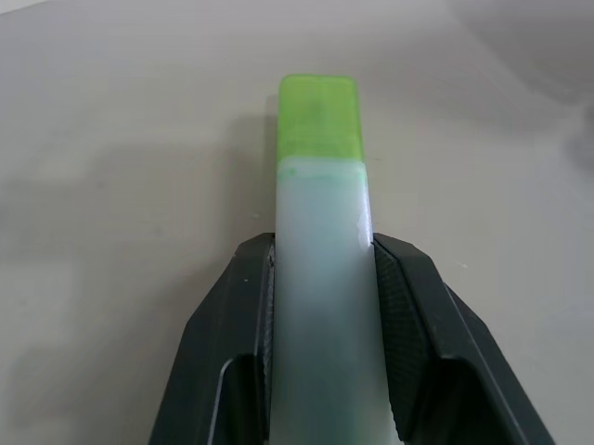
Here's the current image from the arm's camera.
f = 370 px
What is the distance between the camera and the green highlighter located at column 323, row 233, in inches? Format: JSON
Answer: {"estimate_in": 3.4}
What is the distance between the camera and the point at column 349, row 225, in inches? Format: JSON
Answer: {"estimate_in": 3.5}
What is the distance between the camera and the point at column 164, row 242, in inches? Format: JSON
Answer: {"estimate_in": 4.1}
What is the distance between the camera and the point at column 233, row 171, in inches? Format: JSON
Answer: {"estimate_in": 4.6}
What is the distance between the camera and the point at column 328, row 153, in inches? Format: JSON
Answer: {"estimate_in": 3.7}
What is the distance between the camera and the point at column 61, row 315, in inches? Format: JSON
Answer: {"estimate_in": 3.6}
